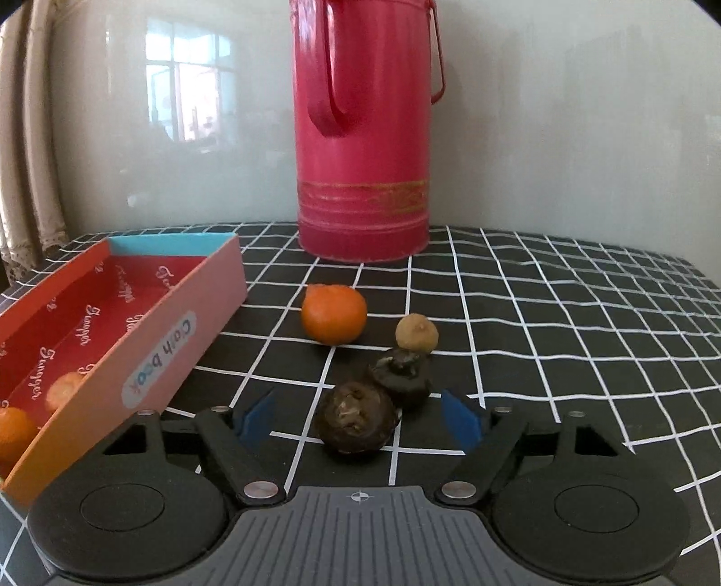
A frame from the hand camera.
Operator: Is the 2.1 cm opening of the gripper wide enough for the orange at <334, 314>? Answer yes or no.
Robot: No
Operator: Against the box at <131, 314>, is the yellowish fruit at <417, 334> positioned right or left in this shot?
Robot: Right
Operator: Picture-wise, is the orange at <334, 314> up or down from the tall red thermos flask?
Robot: Down
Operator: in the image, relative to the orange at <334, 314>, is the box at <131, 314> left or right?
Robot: Left
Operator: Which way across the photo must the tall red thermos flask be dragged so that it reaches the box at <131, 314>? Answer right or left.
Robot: Left
